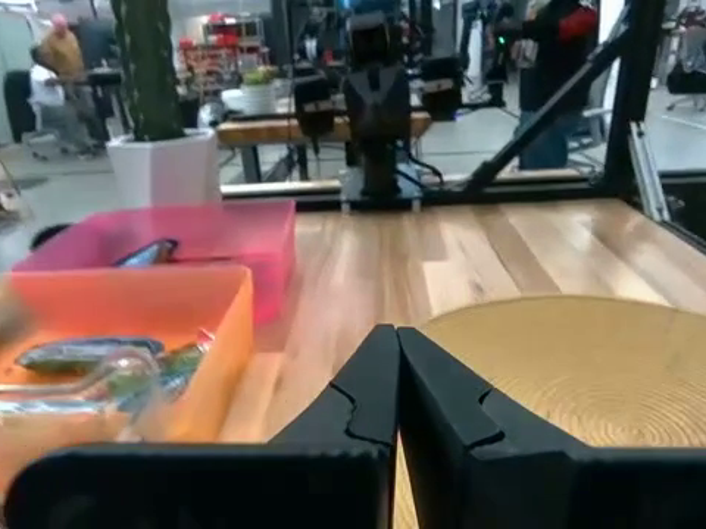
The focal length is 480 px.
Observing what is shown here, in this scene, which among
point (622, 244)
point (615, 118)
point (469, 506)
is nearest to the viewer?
point (469, 506)

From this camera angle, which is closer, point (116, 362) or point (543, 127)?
point (116, 362)

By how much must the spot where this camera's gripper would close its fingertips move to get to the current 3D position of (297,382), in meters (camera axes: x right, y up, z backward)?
(-0.055, -0.072, -0.262)

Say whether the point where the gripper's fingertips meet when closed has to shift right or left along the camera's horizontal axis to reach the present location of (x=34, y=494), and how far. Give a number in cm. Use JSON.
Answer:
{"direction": "left", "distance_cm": 3.4}

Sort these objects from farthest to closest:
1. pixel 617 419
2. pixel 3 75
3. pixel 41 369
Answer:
pixel 3 75
pixel 41 369
pixel 617 419

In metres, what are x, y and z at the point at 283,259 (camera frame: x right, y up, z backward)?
(-0.072, 0.005, -0.491)

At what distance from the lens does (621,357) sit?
369mm

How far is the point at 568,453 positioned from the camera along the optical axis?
38 millimetres

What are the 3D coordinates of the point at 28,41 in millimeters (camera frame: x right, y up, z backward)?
(-2812, 1932, -4140)

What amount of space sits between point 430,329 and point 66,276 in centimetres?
33.3

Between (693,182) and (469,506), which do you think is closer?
(469,506)

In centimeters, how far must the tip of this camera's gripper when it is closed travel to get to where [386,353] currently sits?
2.4

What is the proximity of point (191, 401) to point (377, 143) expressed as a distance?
20.44 inches

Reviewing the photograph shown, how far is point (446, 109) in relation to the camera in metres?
0.56

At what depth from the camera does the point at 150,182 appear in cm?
61.4

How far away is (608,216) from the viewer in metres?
0.67

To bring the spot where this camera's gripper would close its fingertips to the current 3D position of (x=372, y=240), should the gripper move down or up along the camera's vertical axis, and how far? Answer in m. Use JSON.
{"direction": "up", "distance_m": 0.052}

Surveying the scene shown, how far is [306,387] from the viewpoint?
14.34 inches

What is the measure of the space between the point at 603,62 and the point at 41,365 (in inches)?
30.61

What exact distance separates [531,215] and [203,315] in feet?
1.60

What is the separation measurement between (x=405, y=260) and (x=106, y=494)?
543 mm

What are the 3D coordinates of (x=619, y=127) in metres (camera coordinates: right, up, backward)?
(0.401, 0.207, -0.706)

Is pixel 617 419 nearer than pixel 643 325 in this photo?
Yes

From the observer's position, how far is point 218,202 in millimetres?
678

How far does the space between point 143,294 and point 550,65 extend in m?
1.81

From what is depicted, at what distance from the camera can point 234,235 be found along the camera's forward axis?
0.62 m

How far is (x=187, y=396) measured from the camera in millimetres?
276
